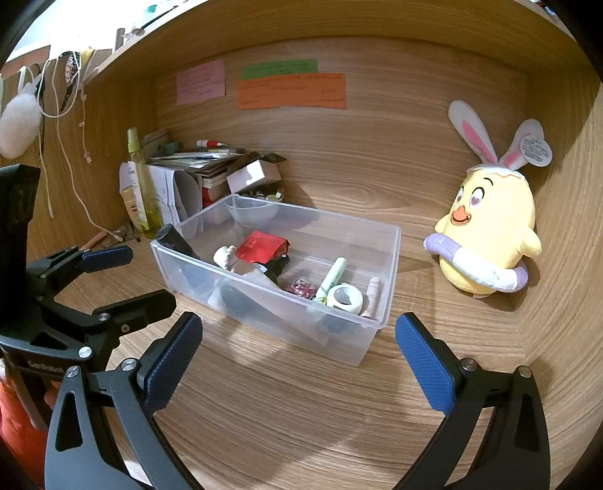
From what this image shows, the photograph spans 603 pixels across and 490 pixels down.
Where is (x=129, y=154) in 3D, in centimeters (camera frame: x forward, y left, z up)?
(30.9, 29.7, 17.1)

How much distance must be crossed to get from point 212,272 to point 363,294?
179mm

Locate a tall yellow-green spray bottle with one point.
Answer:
(141, 185)

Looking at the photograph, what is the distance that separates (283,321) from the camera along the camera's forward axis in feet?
0.650

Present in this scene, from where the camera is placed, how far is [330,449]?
0.427 feet

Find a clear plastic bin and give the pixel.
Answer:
(389,264)

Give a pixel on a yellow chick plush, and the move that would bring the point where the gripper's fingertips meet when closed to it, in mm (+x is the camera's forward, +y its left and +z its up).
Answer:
[489, 229], offset (67, -217, 60)

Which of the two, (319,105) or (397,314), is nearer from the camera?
(397,314)

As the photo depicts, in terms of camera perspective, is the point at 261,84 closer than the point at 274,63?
No

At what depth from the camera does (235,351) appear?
0.211 meters

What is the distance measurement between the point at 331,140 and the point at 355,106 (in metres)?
0.074

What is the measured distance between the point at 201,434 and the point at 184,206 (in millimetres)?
342

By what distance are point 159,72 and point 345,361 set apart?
0.695 meters

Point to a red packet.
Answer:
(260, 247)

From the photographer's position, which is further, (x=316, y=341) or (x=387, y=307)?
(x=316, y=341)

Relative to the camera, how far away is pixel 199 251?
1.009ft

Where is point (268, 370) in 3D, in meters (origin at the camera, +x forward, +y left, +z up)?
(0.195, 0.026, -0.111)

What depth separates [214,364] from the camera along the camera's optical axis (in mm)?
197

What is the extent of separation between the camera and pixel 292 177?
16.66 inches

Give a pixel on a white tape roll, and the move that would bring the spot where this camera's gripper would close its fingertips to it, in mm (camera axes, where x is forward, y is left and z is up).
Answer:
[344, 297], offset (119, -51, -16)

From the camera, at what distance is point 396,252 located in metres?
0.225

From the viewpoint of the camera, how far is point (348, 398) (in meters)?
0.168
